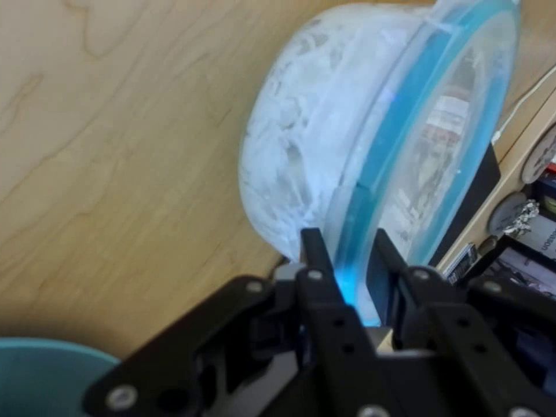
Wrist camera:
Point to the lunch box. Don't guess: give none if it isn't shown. [308, 127]
